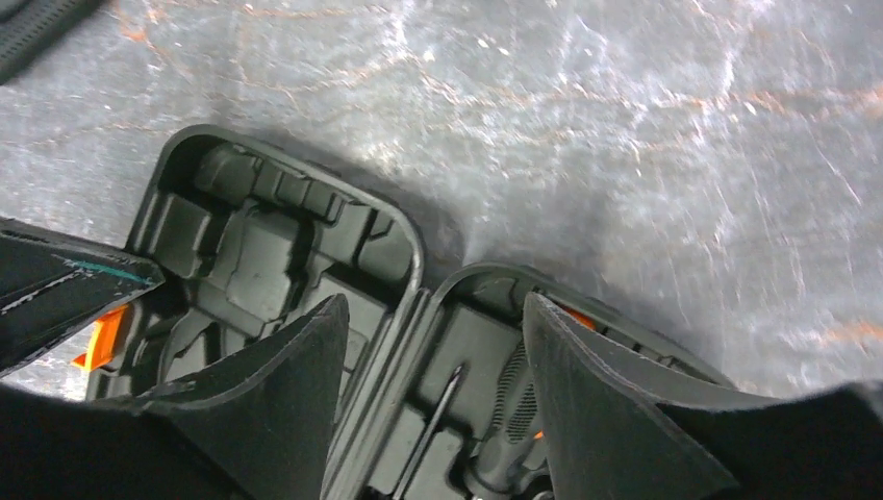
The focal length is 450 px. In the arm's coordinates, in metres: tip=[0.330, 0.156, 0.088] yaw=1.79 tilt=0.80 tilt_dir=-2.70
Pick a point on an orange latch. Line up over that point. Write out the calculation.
Orange latch: pixel (96, 358)
Where the gripper would land: (463, 275)
Error right in the picture ≈ -0.189 m
Error up in the picture ≈ -0.048 m
Picture right, in the arm's axes = (cos(yaw), sin(yaw)) = (cos(1.79), sin(1.79)) = (-0.217, 0.976)
Picture up, in the arm's axes = (-sin(yaw), cos(yaw)) = (-0.976, -0.217)
Move = error right × picture right + error up × picture up = -0.189 × (-0.217, 0.976) + (-0.048) × (-0.976, -0.217) = (0.088, -0.174) m
Goal = tip + move = (0.330, 0.156) + (0.088, -0.174) = (0.418, -0.018) m
Distance to move = √(0.088² + (-0.174)²) = 0.195 m
Lined up before moving (within 0.02 m)? 0.195 ≥ 0.02, so no
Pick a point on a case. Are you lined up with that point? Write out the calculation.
Case: pixel (268, 239)
Where the gripper would land: (463, 275)
Error right in the picture ≈ -0.094 m
Error up in the picture ≈ 0.016 m
Picture right, in the arm's axes = (cos(yaw), sin(yaw)) = (cos(1.79), sin(1.79)) = (-0.217, 0.976)
Picture up, in the arm's axes = (-sin(yaw), cos(yaw)) = (-0.976, -0.217)
Move = error right × picture right + error up × picture up = -0.094 × (-0.217, 0.976) + 0.016 × (-0.976, -0.217) = (0.005, -0.095) m
Goal = tip + move = (0.330, 0.156) + (0.005, -0.095) = (0.335, 0.061) m
Distance to move = √(0.005² + (-0.095)²) = 0.095 m
Lined up (within 0.02 m)? 0.095 ≥ 0.02, so no
